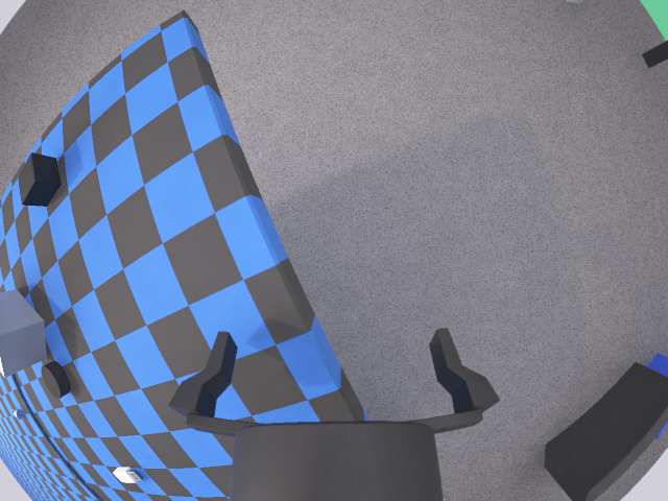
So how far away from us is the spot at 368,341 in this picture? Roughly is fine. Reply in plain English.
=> The distance between the lens and the spot at 368,341 is 82 cm.
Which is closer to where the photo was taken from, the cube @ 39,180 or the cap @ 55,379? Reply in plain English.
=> Looking at the cube @ 39,180 and the cap @ 55,379, what sits nearer the lens is the cube.
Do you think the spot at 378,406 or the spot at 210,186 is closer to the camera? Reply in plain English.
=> Weighing the spot at 378,406 against the spot at 210,186 for camera distance, the nearer is the spot at 210,186.
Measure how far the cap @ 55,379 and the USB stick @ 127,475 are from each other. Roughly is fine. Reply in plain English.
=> Straight-line distance, the cap @ 55,379 to the USB stick @ 127,475: 11 cm.
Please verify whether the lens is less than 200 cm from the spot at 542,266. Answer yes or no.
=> yes
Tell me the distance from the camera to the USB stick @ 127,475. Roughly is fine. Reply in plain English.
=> The camera sees the USB stick @ 127,475 at a depth of 14 cm.
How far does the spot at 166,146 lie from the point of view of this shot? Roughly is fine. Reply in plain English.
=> From where the picture was taken, the spot at 166,146 is about 13 cm away.
